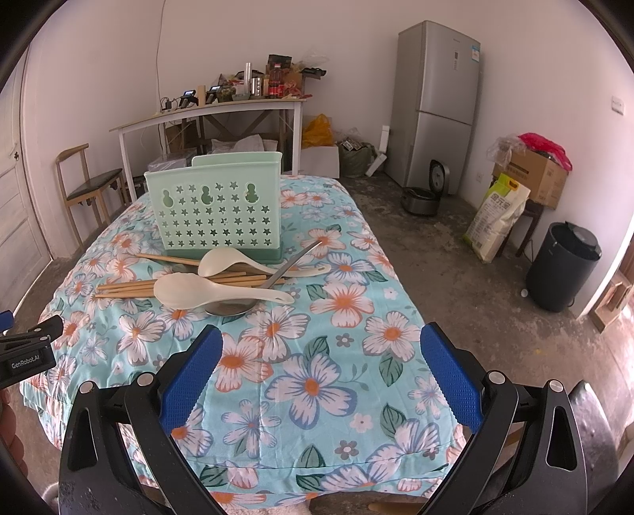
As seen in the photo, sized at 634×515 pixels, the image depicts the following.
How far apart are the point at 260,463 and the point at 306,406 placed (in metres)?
0.061

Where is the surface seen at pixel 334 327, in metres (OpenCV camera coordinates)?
(0.011, 0.064, 0.238)

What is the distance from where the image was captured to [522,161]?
1.011m

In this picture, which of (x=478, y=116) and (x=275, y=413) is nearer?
(x=275, y=413)

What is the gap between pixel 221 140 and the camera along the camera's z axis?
181.3 centimetres

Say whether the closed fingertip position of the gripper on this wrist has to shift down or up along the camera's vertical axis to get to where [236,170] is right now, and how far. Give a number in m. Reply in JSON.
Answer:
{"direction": "up", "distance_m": 0.136}

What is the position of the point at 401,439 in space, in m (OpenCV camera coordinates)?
(0.060, 0.137, 0.147)

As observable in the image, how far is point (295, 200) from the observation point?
1.444ft

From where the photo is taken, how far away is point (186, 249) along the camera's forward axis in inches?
11.55

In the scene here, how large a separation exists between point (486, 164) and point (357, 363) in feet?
7.219

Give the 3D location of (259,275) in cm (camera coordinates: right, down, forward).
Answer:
(-7.5, 1.5, 28.0)

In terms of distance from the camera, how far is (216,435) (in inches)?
5.48

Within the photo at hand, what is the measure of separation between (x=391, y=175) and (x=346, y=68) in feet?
3.825

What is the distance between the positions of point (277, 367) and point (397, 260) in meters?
1.095

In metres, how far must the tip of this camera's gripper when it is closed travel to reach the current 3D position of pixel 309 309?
0.127

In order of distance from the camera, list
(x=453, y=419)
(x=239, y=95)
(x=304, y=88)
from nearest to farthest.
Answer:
1. (x=453, y=419)
2. (x=239, y=95)
3. (x=304, y=88)

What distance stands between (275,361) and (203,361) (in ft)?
0.409

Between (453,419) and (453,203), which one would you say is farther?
(453,203)

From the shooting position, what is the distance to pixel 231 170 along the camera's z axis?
9.42 inches

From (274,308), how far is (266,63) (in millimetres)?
2421

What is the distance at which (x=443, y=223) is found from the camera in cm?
159.8

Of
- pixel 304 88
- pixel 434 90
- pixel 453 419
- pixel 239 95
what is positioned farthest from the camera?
pixel 304 88

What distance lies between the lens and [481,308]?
3.136 feet

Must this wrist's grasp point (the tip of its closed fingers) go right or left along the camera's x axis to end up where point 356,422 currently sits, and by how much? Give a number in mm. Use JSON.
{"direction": "right", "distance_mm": 25}

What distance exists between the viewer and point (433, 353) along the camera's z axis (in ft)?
0.314

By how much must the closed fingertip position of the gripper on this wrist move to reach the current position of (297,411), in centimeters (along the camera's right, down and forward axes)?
(-2.1, 8.0, 3.6)
